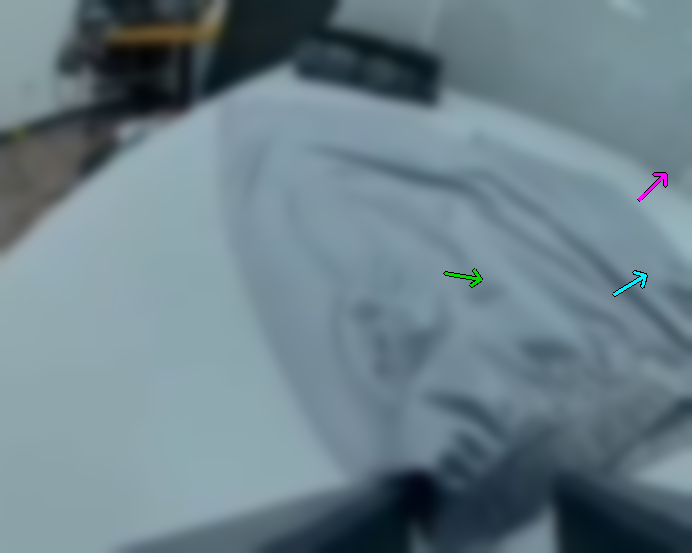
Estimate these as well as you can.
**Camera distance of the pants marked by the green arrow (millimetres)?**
186

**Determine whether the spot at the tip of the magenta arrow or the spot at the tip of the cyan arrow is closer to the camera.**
spot at the tip of the cyan arrow

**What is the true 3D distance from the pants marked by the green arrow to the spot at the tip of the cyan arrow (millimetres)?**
172

